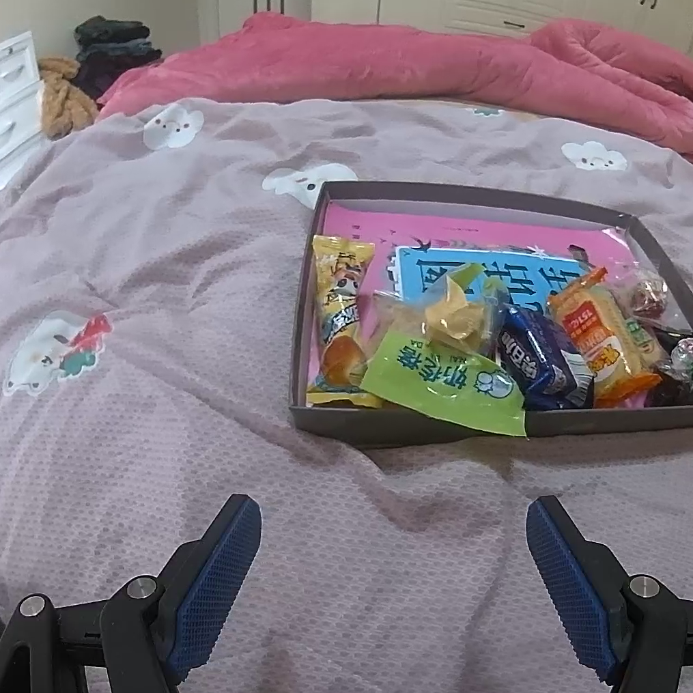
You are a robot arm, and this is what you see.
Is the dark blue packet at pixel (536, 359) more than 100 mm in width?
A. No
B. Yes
A

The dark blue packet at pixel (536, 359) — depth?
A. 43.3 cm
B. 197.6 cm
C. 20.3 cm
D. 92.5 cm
C

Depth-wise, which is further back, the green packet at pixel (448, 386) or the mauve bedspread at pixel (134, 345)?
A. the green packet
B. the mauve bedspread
B

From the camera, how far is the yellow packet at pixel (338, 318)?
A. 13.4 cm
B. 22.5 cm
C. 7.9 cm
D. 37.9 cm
B

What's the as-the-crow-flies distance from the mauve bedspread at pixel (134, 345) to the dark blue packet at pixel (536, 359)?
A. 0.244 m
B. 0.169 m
A

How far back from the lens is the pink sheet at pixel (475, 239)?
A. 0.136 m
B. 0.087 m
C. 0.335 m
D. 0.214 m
C

